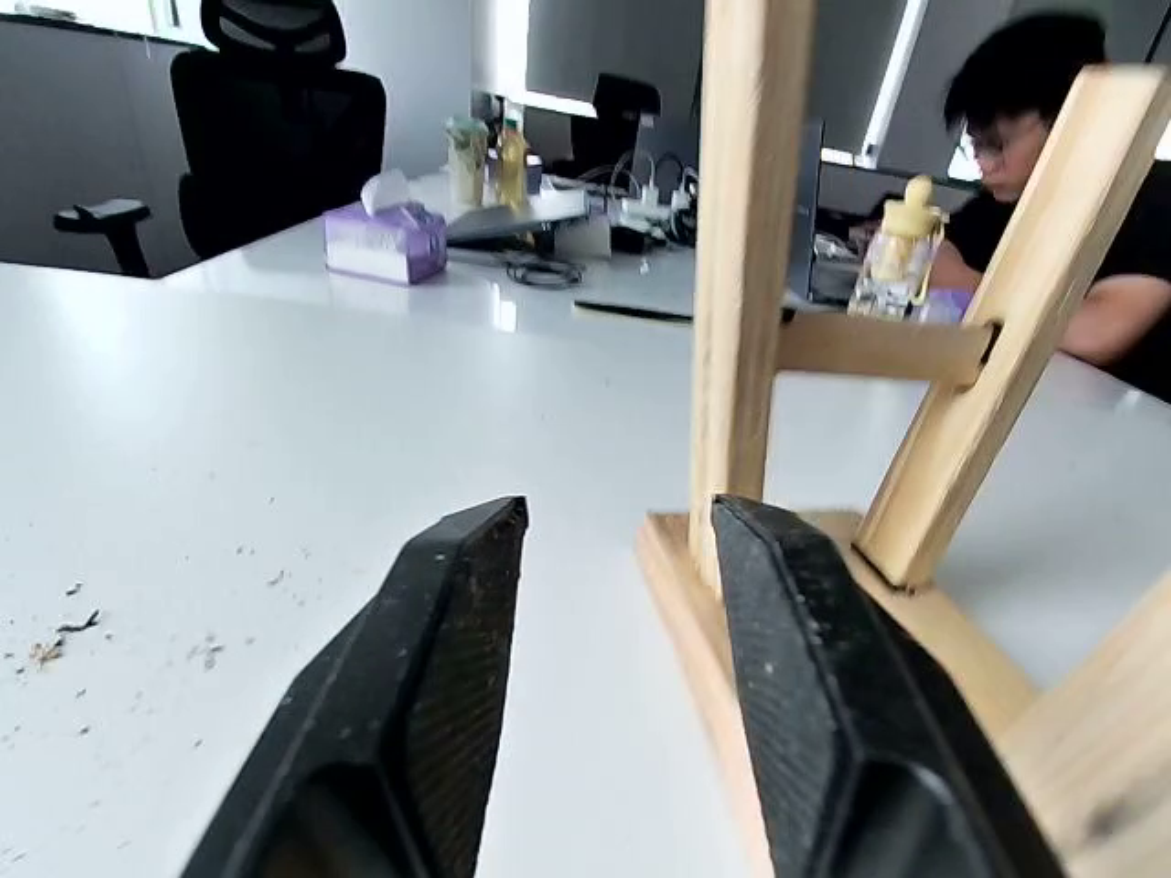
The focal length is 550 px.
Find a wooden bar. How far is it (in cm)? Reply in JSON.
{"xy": [1095, 160], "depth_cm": 20.2}
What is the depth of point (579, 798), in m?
0.18
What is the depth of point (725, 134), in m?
0.18
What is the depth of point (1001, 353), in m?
0.23
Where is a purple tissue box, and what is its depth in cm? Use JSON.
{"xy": [396, 246], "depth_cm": 60.1}
